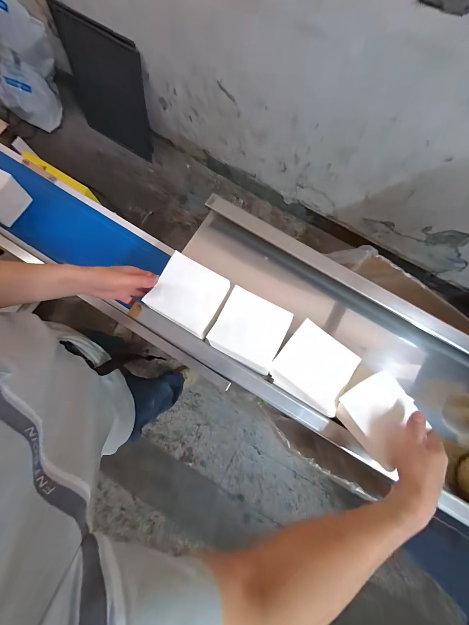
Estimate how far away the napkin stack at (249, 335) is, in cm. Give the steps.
Opposite edges: (218, 314), (280, 346)
Physical size ≈ 12.6 cm
Apparent size = √((280 - 218)² + (346 - 314)²) = 70 px
Focal length ≈ 250 px
Depth = focal length · physical size / apparent size = 250 · 12.6 / 70 = 45.0 cm
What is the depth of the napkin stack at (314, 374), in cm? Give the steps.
Opposite edges: (281, 348), (344, 388)
Physical size ≈ 13.1 cm
Apparent size = √((344 - 281)² + (388 - 348)²) = 75 px
Depth = focal length · physical size / apparent size = 250 · 13.1 / 75 = 43.7 cm
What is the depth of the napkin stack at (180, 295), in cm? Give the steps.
Opposite edges: (158, 279), (217, 315)
Physical size ≈ 13.0 cm
Apparent size = √((217 - 158)² + (315 - 279)²) = 69 px
Depth = focal length · physical size / apparent size = 250 · 13.0 / 69 = 47.1 cm
